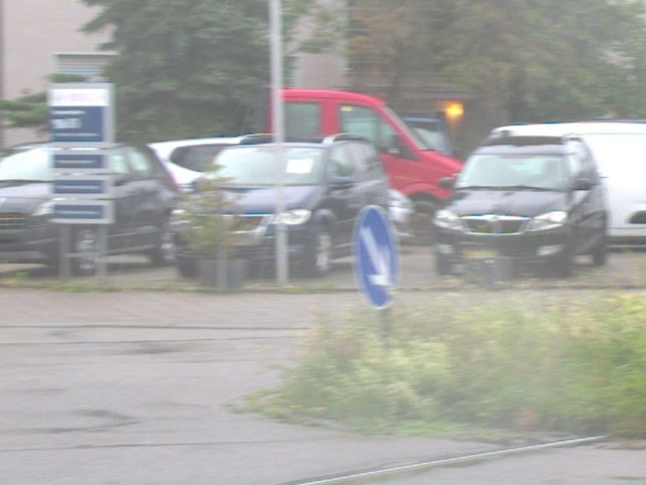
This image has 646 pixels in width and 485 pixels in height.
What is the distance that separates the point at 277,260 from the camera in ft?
96.0

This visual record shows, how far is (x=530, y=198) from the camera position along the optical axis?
29.7m

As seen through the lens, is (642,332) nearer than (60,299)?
Yes

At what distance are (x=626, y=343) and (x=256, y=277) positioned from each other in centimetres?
1287

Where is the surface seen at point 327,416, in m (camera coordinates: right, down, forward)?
(0.03, 0.96, 14.58)

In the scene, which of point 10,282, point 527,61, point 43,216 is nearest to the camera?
point 10,282

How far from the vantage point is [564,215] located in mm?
29513

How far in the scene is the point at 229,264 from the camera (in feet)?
91.6

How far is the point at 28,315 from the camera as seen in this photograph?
2453cm

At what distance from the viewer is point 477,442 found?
13275 millimetres

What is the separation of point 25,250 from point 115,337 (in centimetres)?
925

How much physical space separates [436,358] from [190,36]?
93.1ft

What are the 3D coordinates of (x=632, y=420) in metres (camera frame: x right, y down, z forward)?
(1.65, 0.94, 13.85)

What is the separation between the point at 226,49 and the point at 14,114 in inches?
251

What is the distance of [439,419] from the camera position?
46.0ft

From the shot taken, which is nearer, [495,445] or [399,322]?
[495,445]

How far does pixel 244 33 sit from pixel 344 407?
27.6 m

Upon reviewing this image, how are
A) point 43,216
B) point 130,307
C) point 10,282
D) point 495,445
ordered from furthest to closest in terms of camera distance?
point 43,216, point 10,282, point 130,307, point 495,445

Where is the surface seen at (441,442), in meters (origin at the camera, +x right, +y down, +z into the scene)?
(0.60, 1.01, 13.26)

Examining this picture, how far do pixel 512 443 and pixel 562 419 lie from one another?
1.76 ft

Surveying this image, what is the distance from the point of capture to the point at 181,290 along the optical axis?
2753 centimetres

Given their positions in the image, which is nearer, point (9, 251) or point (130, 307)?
point (130, 307)

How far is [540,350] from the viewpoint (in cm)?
1479
